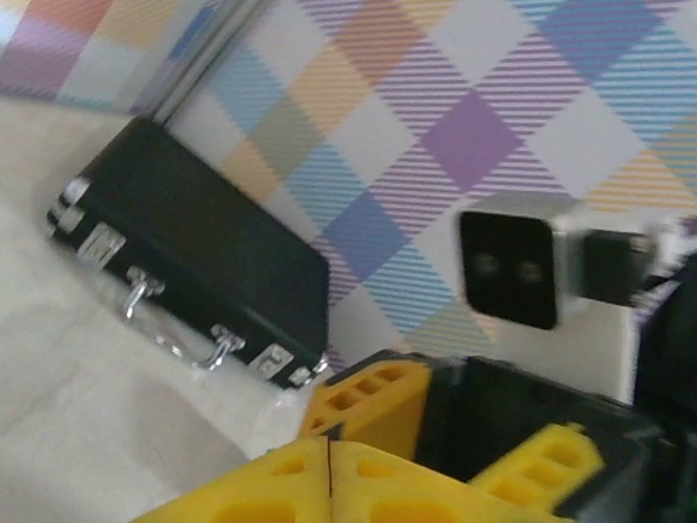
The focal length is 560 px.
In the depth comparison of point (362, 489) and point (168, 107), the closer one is point (362, 489).
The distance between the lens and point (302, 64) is 29 inches.
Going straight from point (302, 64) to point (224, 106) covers 5 inches.
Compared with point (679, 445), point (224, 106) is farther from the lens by 24 inches.
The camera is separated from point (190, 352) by 21 inches.
